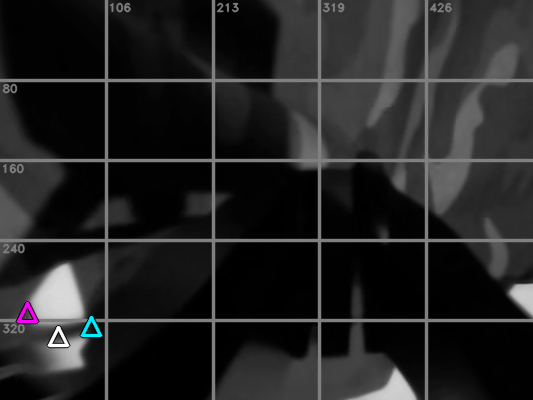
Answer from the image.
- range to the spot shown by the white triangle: 10.2 cm
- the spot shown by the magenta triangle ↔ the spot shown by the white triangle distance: 0.7 cm
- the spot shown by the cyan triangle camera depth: 10.2 cm
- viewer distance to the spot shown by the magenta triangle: 10.0 cm
